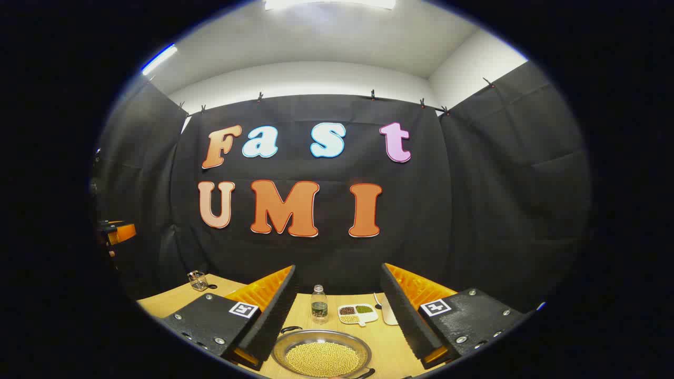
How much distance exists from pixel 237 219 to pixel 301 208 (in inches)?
15.58

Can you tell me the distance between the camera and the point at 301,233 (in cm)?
84.7

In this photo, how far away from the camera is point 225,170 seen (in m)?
0.884

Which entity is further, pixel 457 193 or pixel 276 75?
pixel 276 75

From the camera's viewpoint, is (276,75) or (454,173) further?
(276,75)

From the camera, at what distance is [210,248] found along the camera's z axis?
806 millimetres

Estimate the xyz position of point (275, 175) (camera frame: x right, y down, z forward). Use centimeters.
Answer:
(-34.5, -12.0, 88.9)

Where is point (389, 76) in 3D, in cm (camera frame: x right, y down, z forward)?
(54.1, -137.8, 126.8)

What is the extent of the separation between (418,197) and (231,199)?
3.627 feet

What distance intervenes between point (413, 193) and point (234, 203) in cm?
104.8

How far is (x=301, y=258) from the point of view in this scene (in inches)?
32.80

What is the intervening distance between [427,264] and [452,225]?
32.1 centimetres

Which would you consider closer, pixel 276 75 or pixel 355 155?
pixel 355 155

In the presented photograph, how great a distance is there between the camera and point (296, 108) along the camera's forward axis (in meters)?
0.994

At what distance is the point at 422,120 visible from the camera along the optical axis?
101.8 centimetres

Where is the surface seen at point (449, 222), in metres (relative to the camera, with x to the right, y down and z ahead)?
(0.727, 0.208, 0.902)

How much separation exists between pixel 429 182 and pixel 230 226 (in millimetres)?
1238

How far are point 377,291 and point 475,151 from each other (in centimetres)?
115.0

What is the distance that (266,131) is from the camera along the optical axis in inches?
37.16

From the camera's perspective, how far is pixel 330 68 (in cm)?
118.8

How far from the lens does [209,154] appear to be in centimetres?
89.9
